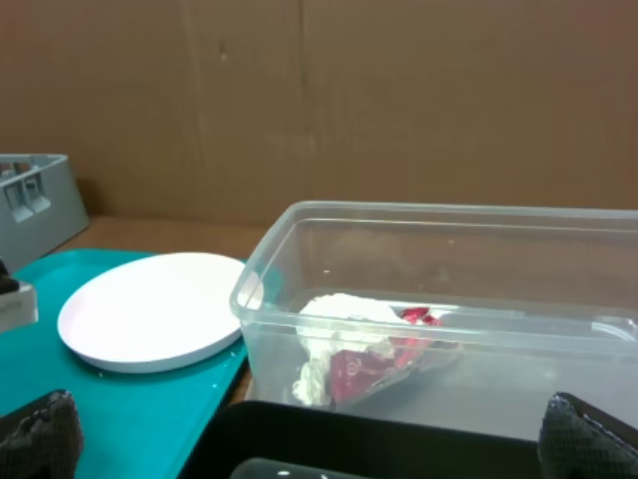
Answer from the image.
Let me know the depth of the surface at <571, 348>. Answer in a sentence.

From the look of it, the surface at <571, 348> is 24.9 cm from the camera.

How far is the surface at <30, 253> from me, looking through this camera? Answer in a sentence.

The camera's distance to the surface at <30, 253> comes out to 58.9 cm.

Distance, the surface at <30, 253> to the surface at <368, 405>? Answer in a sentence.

The distance separating the surface at <30, 253> and the surface at <368, 405> is roughly 49.5 cm.

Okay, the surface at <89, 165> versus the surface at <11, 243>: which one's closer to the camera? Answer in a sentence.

Looking at the surface at <89, 165> and the surface at <11, 243>, what sits nearer the lens is the surface at <11, 243>.

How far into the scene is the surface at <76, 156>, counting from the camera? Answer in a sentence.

The range from the camera to the surface at <76, 156> is 70.0 cm.

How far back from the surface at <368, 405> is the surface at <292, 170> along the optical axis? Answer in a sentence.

The extra depth of the surface at <292, 170> over the surface at <368, 405> is 33.7 cm.

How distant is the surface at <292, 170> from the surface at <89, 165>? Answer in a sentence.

The actual distance between the surface at <89, 165> and the surface at <292, 170> is close to 31.1 cm.

